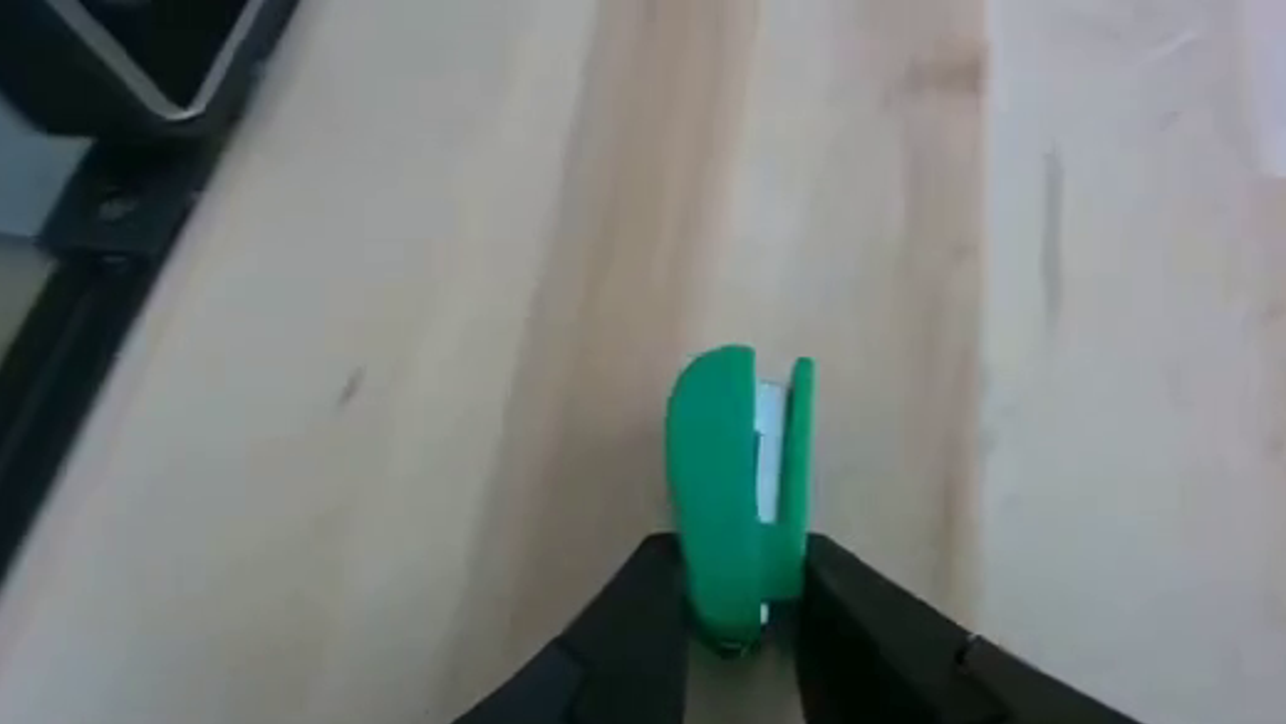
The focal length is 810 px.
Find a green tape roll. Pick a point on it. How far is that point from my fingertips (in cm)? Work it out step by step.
Where the fingertips would meet: pixel (753, 584), depth ≈ 10.9 cm
Green tape roll: pixel (739, 497), depth ≈ 9.9 cm
Forward = object depth - fingertip depth = 9.9 - 10.9 = -1.0 cm
Right of the fingertips ≈ -0.3 cm
Down from the fingertips ≈ -1.2 cm
Distance = sqrt(forward^2 + right^2 + down^2) = sqrt((-1.0)^2 + (-0.3)^2 + (-1.2)^2) = 1.6 cm
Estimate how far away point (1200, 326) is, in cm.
12.3
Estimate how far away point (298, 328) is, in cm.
13.0
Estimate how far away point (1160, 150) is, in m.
0.136
